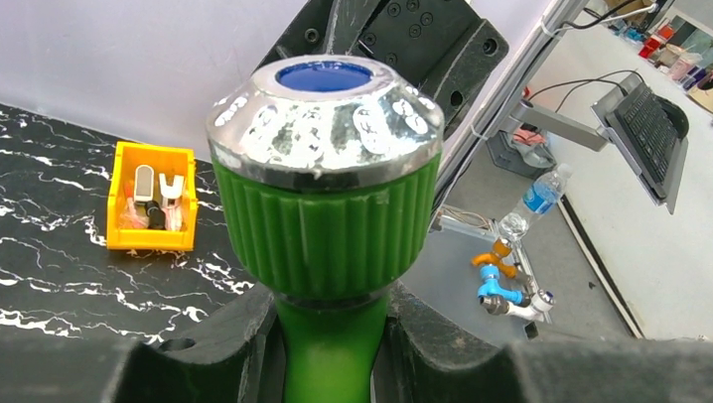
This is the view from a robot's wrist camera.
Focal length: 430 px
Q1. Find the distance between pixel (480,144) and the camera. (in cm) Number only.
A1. 82.4

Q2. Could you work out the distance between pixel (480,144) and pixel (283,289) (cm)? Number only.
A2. 79.8

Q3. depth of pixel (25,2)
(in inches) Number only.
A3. 26.4

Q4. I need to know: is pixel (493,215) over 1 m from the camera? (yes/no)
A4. Yes.

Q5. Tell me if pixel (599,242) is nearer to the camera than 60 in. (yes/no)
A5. No.

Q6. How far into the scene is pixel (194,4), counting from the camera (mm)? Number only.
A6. 680

